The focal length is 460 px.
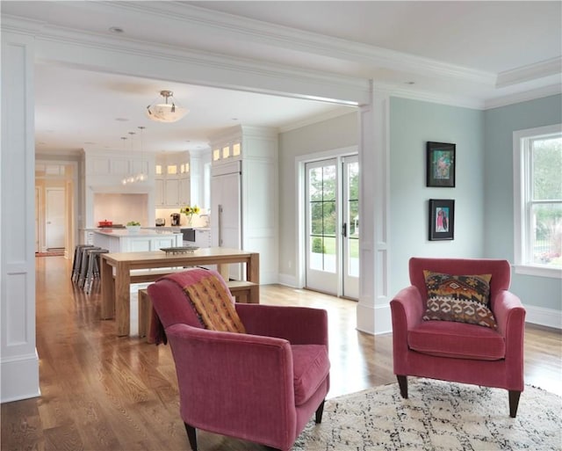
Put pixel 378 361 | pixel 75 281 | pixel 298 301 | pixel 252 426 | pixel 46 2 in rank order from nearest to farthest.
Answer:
pixel 252 426
pixel 46 2
pixel 378 361
pixel 298 301
pixel 75 281

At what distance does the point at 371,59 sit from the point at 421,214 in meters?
1.84

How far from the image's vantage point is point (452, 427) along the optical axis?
262 cm

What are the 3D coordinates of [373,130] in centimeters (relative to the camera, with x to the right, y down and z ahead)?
(95, -97, 472)

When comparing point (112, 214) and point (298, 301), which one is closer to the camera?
point (298, 301)

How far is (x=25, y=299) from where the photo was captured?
3078 mm

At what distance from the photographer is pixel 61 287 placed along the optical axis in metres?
7.37

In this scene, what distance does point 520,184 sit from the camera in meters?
5.23

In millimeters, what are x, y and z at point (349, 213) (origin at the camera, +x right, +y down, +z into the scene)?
(952, -172, 6422)

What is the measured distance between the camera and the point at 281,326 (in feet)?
9.14

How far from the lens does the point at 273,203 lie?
7805 mm

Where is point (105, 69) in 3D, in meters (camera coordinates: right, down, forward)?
(-1.31, -1.17, 3.44)

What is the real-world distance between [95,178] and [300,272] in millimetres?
5289

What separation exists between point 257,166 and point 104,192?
4.30 meters

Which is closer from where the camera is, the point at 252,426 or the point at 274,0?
the point at 252,426

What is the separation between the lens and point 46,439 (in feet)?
8.21

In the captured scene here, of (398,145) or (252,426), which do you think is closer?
(252,426)

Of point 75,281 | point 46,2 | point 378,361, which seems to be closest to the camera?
point 46,2

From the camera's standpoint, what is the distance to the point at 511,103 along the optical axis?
17.4ft

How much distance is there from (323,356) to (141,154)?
28.9 feet

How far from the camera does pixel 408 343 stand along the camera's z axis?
9.77 ft

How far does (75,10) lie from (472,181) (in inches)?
178

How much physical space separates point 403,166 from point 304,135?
251 centimetres
